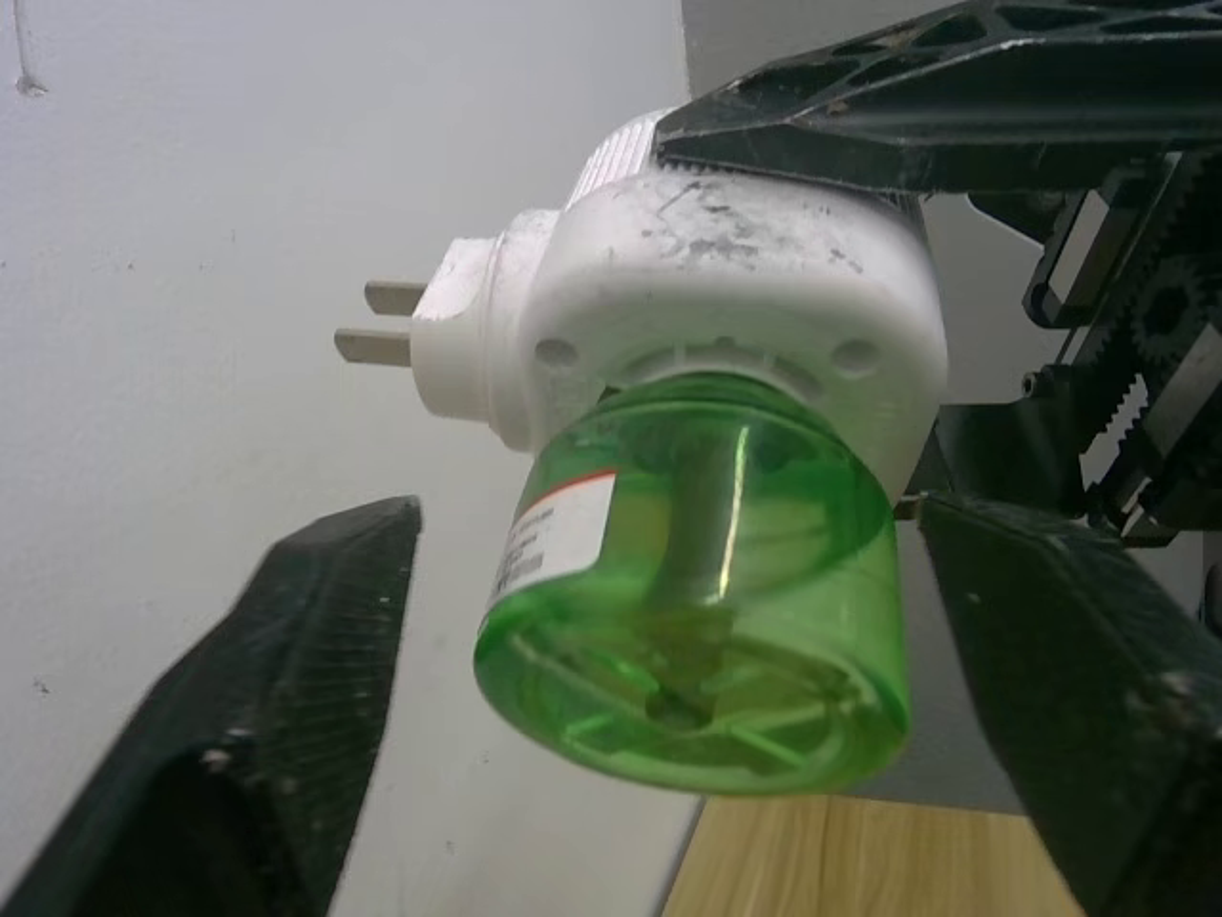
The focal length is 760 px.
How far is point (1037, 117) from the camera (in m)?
0.08
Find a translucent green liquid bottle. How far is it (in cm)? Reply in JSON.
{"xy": [694, 631], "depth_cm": 7.0}
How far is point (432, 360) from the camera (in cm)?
9.9
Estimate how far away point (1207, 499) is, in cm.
10.5
